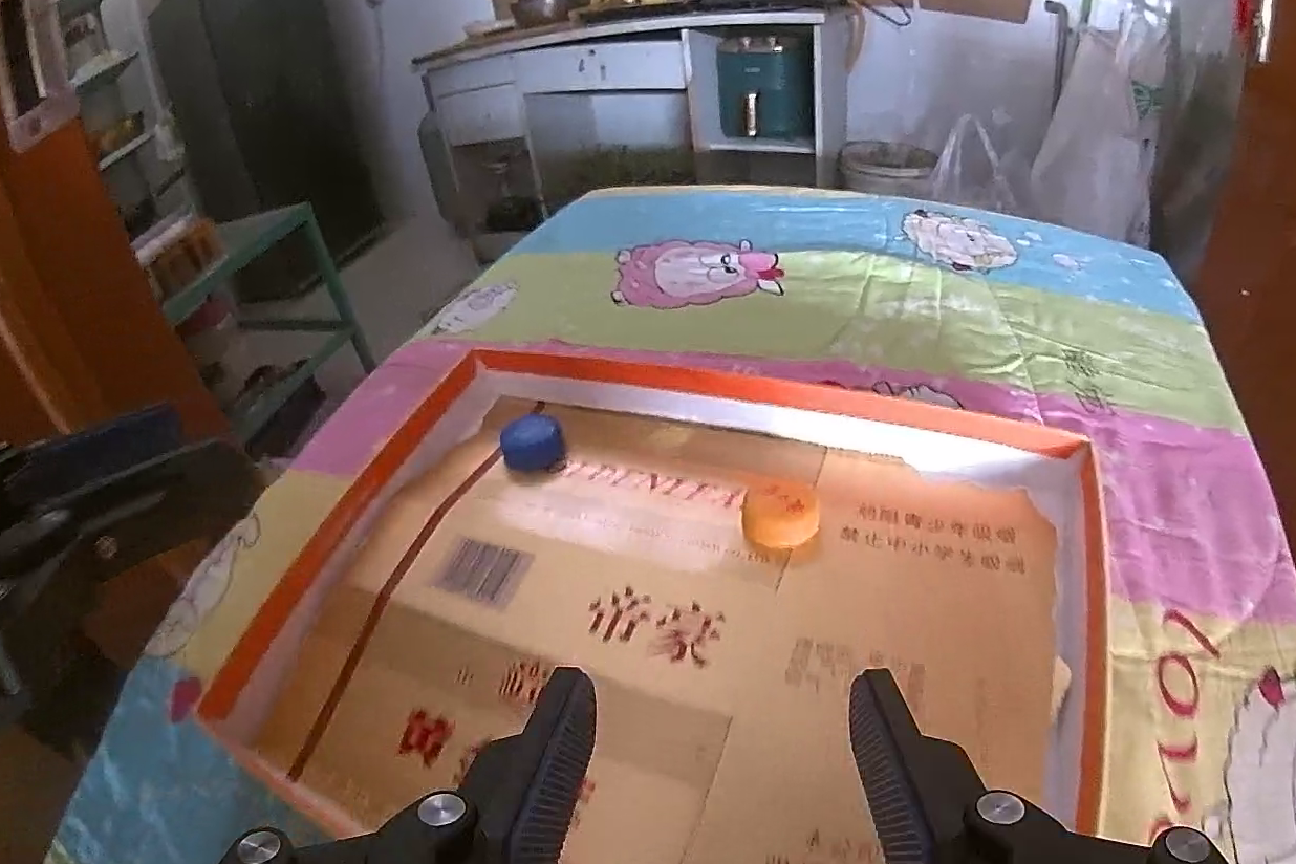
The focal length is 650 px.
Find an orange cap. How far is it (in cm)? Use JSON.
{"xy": [779, 514], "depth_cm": 24.1}
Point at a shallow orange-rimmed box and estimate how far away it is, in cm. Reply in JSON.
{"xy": [342, 522], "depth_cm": 24.8}
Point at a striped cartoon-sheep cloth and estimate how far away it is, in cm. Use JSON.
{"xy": [950, 323], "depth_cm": 35.3}
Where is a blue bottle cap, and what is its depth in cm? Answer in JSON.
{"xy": [531, 440], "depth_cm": 28.4}
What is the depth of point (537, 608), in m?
0.231
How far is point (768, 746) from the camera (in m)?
0.194
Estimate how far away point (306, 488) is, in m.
0.297
